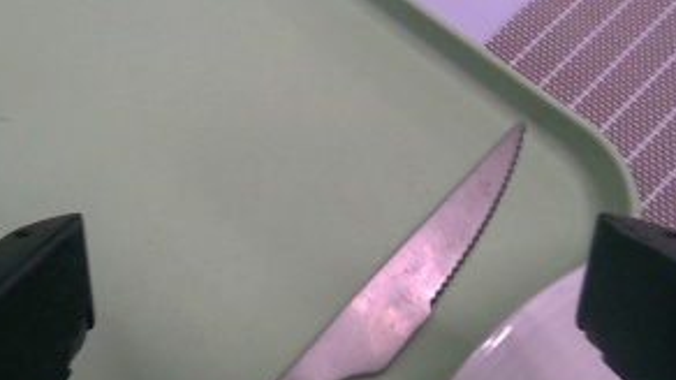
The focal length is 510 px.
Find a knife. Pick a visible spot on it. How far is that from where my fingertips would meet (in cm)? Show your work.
Where the fingertips would meet: at (326, 230), depth ≈ 11.2 cm
Knife: at (399, 307), depth ≈ 15.7 cm
Ahead = object depth - fingertip depth = 15.7 - 11.2 = 4.5 cm
Right of the fingertips ≈ 2.6 cm
Down from the fingertips ≈ 2.7 cm
Total distance = √(ahead² + right² + down²) = √(4.5² + 2.6² + 2.7²) = 5.9 cm
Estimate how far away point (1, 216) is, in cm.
18.4
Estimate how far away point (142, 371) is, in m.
0.160
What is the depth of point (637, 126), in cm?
17.2
